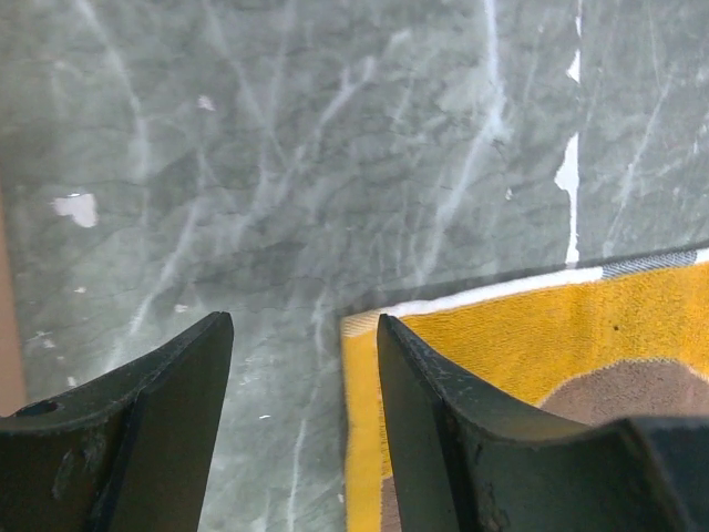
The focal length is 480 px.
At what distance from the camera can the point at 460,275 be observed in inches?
7.52

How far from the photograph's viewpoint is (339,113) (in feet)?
0.533

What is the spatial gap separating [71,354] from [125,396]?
0.100m

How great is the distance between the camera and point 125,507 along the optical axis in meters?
0.071

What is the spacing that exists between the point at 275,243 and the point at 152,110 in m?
0.059

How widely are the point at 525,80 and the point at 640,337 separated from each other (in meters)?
0.127

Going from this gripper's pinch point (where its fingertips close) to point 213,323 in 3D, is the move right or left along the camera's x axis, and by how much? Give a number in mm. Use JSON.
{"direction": "left", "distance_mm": 23}

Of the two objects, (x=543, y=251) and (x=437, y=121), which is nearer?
(x=437, y=121)

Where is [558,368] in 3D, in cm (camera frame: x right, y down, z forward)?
(8.9, 4.5, 21.4)

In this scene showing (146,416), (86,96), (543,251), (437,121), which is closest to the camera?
(146,416)

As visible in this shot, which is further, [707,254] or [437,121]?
[707,254]

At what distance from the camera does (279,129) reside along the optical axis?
0.520 ft

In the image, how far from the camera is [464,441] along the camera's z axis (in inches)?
2.54

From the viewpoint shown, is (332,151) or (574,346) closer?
(332,151)

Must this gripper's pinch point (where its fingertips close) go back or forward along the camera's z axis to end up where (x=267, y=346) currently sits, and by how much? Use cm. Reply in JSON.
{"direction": "forward", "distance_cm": 3.0}

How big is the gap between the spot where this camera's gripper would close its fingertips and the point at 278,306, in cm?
2.9

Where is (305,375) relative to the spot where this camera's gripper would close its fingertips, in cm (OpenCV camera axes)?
(-0.3, 2.4, 3.7)

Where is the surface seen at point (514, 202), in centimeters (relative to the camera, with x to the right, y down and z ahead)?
(6.1, -2.4, 18.8)

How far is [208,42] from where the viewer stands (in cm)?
14.6

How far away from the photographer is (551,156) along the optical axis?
0.187 meters

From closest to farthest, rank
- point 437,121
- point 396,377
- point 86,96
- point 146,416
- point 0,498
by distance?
point 0,498, point 146,416, point 396,377, point 86,96, point 437,121

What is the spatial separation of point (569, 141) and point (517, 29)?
0.152ft

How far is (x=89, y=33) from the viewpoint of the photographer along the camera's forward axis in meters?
0.137

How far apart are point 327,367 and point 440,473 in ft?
0.369

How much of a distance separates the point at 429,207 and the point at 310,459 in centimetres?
11.3

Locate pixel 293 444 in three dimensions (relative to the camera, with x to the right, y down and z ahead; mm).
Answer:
(-25, 73, 192)

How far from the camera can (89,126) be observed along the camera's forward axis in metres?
0.143
